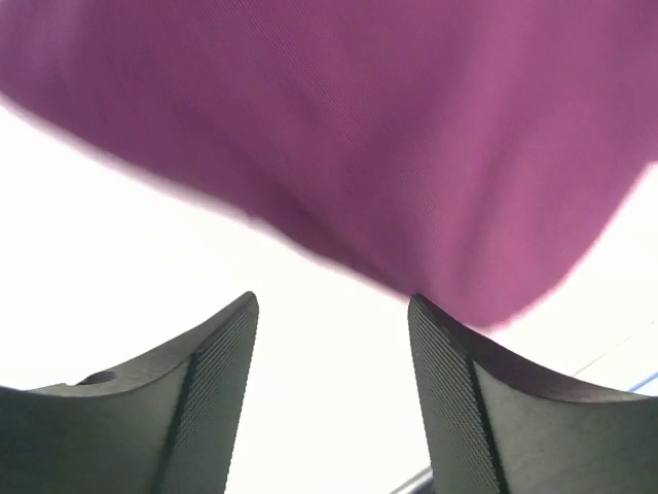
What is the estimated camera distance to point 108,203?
7.27 inches

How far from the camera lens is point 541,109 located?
12.9 centimetres

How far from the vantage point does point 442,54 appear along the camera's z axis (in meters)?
0.114

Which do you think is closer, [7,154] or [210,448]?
[210,448]

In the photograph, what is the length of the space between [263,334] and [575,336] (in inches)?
8.98

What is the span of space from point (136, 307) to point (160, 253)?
0.038m

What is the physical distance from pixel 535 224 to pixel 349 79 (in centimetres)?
8.8

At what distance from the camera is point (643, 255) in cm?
26.3

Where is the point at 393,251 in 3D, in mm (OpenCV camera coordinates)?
(20, 1, 143)

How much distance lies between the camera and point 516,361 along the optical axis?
0.087m

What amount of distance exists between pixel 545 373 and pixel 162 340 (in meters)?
0.210

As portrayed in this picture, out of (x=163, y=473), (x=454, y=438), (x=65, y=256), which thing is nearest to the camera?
(x=163, y=473)

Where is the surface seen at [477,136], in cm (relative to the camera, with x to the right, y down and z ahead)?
(4.5, -3.6, 12.8)

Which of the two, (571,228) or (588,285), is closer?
(571,228)

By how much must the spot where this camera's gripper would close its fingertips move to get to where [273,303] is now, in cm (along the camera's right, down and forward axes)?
(-3.5, 1.0, 8.2)

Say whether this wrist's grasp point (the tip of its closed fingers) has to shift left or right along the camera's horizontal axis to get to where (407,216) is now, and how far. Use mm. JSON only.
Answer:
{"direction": "right", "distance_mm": 25}

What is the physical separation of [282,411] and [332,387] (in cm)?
4.0

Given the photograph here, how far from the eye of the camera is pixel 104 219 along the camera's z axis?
18.8cm

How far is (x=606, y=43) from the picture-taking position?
0.126m

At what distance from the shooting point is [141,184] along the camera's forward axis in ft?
0.600

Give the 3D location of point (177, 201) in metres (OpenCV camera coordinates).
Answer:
(-0.075, -0.023, 0.190)

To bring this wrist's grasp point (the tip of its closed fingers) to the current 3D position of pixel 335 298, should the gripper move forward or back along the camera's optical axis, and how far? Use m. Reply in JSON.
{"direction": "forward", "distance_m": 0.088}

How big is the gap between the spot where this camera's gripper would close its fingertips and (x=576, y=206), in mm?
98

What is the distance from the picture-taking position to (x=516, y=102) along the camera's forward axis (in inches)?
4.98

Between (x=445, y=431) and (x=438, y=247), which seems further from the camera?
(x=438, y=247)

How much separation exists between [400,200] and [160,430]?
94 millimetres

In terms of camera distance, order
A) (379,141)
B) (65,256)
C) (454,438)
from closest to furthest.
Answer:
1. (454,438)
2. (379,141)
3. (65,256)
